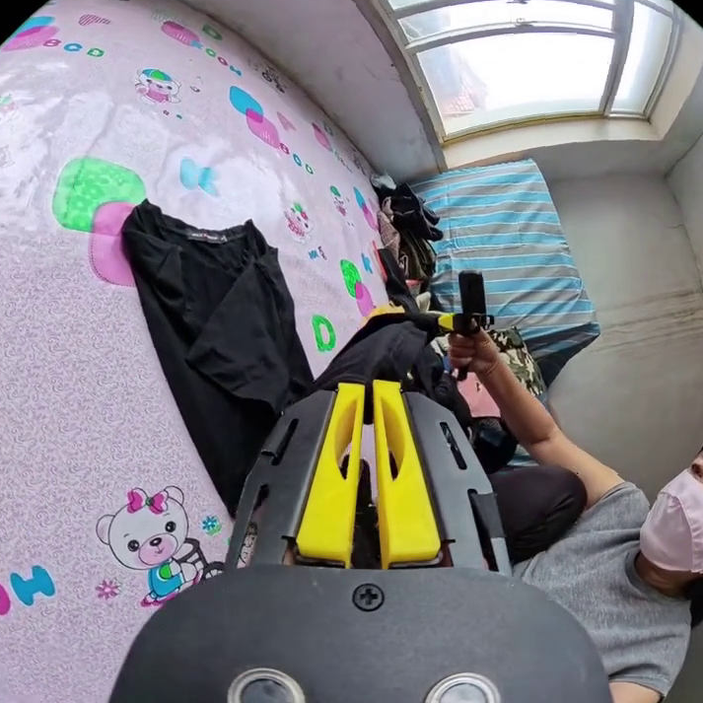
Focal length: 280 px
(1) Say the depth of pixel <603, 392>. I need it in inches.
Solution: 64.7 in
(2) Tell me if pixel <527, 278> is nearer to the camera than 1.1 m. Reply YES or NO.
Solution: NO
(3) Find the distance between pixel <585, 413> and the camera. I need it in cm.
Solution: 170.8 cm
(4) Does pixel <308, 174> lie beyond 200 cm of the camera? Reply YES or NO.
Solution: NO
